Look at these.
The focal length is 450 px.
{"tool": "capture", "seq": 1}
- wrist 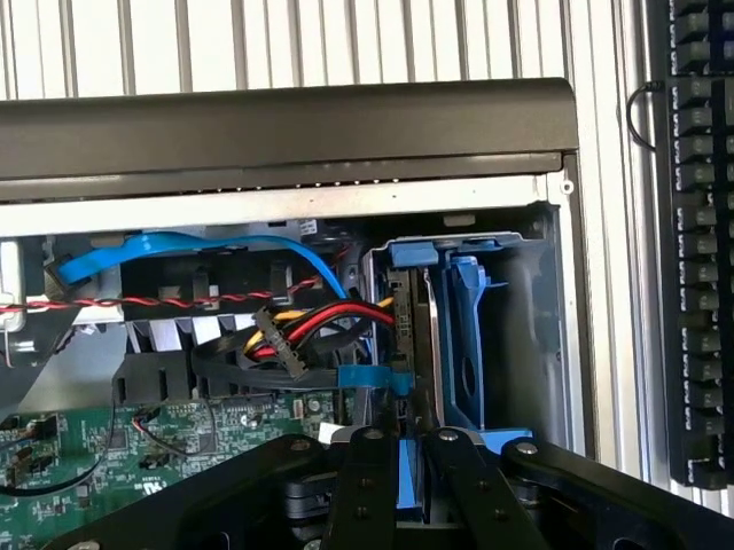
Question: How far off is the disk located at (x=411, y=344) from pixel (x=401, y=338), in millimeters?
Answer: 7mm

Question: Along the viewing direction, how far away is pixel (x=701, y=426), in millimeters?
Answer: 311mm

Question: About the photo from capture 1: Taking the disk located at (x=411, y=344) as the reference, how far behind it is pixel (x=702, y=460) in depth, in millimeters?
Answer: 146mm

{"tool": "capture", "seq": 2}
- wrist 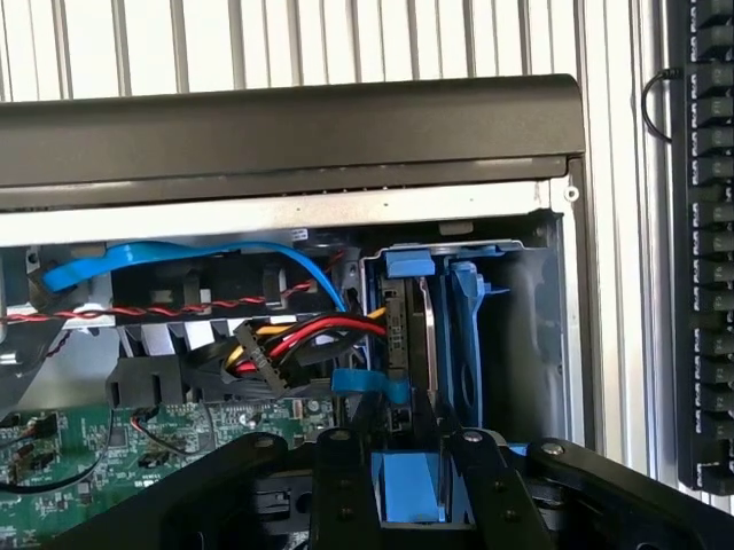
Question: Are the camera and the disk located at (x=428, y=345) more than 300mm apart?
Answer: No

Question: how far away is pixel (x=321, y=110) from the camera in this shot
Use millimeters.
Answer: 146mm

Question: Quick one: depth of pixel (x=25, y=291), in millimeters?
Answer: 165mm

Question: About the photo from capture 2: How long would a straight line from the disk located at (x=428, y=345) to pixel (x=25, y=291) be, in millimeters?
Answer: 151mm

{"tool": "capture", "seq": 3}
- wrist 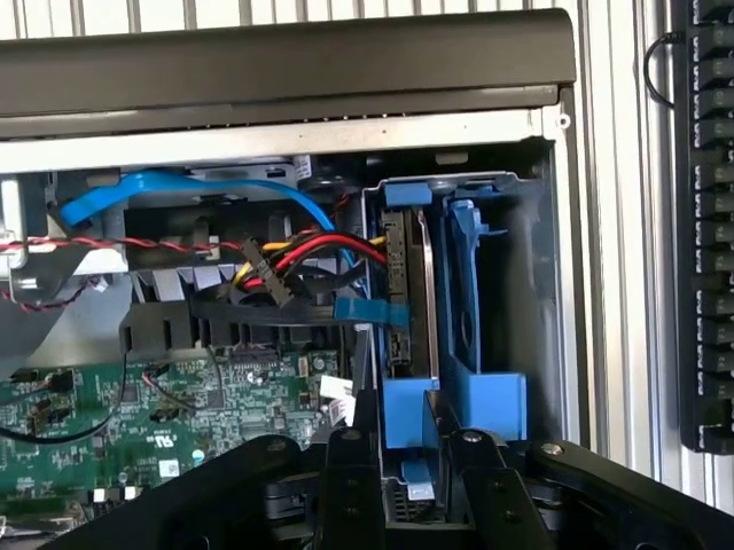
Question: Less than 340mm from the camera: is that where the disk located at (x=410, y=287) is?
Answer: Yes

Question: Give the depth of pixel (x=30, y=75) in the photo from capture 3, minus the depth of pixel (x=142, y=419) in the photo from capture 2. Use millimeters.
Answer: -134mm

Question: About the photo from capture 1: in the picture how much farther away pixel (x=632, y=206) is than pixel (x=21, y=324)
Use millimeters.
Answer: 188mm

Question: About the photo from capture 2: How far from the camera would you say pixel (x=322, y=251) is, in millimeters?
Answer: 197mm

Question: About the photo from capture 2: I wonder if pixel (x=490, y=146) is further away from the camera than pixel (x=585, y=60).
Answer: No

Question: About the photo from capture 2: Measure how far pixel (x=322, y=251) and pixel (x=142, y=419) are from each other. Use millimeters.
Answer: 184mm

